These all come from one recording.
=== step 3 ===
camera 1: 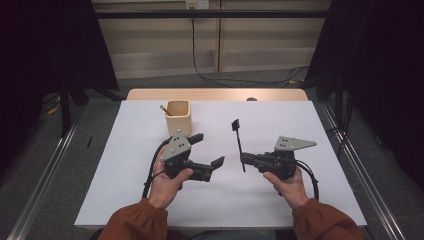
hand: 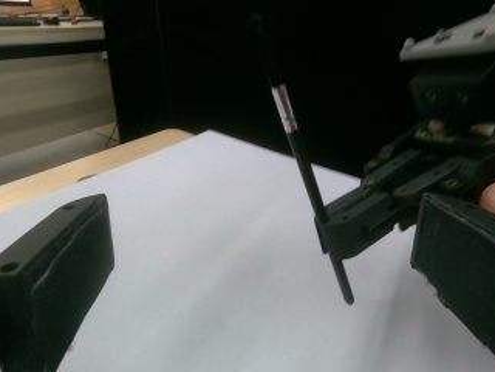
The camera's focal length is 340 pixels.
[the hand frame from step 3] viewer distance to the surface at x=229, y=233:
15.1 inches
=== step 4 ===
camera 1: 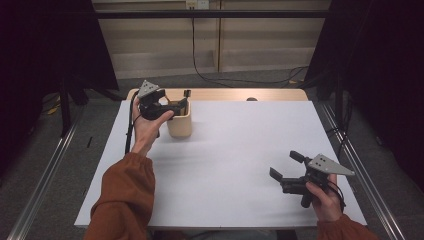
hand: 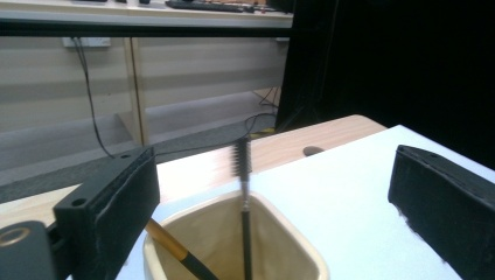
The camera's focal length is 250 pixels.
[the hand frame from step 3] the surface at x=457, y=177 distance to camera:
7.0 inches
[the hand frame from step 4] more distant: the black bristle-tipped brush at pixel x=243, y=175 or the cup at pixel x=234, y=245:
The cup
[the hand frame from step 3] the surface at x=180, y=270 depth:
12.7 inches
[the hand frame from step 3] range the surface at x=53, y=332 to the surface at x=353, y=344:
10.3 inches
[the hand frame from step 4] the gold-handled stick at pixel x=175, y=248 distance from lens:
5.5 inches
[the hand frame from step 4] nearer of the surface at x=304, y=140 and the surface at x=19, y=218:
The surface at x=19, y=218
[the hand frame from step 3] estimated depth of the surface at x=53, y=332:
2.5 inches
